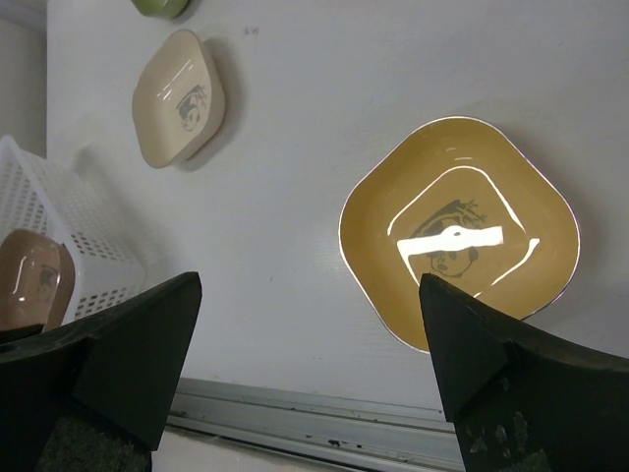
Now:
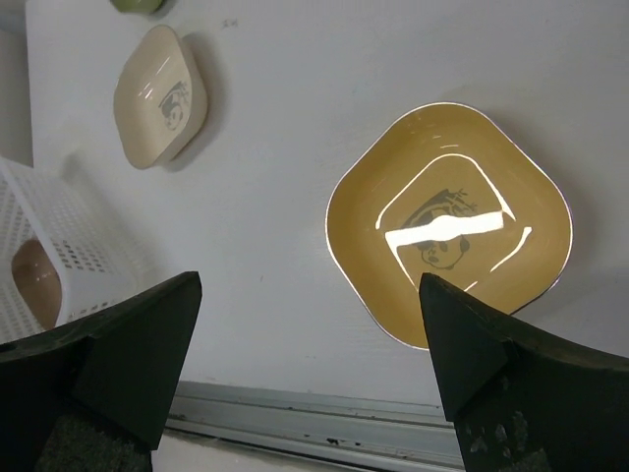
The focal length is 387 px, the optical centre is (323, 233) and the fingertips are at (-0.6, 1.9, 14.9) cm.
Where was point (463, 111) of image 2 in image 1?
[477, 125]
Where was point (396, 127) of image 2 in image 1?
[411, 138]
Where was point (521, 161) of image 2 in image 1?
[532, 176]
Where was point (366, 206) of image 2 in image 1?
[378, 212]
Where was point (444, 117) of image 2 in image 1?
[459, 130]
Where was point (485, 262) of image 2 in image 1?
[493, 271]
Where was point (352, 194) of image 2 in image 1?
[365, 200]
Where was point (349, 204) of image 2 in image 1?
[362, 210]
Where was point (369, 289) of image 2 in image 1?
[379, 294]
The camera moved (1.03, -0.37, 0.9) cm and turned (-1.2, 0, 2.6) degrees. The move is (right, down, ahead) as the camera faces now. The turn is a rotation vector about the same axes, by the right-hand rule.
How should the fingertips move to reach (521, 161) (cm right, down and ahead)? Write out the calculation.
Same point in image 1: (532, 176)
Lens distortion: small
Without the rotation = (532, 176) rotated by (1.2, 0, -2.6) degrees = (530, 158)
Shift in x = 530 - 521 = 9 px, too small to triangulate
Depth by eye ≈ 22.7 cm
Right of the camera = (x - centre x) × depth / focal length = (521 - 323) × 22.7 / 387 = 11.6 cm
Down from the camera = (y - centre y) × depth / focal length = (161 - 233) × 22.7 / 387 = -4.2 cm
Offset = (right, down, depth) - fingertips = (11.6, -4.2, 22.7) - (-0.6, 1.9, 14.9) = (12.2, -6.1, 7.8) cm
Would closing now pinch that exact spot? no
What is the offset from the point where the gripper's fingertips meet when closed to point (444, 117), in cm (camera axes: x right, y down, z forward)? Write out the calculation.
Same point in image 1: (459, 130)
Lens distortion: small
Without the rotation = (459, 130) rotated by (1.2, 0, -2.6) degrees = (455, 115)
Shift in x = 455 - 444 = 11 px
Pixels from centre = 455 - 323 = 132 px
Depth = (focal length × move right - pixels from centre × move ahead) / shift = (387 × 1.03 - 132 × 0.9) / 11 = (398.61 - 118.8) / 11 = 279.81 / 11 = 25.4 cm
Right of the camera = (x - centre x) × depth / focal length = (444 - 323) × 25.4 / 387 = 7.9 cm
Down from the camera = (y - centre y) × depth / focal length = (117 - 233) × 25.4 / 387 = -7.6 cm
Offset = (right, down, depth) - fingertips = (7.9, -7.6, 25.4) - (-0.6, 1.9, 14.9) = (8.5, -9.5, 10.5) cm
Would closing now pinch that exact spot? no
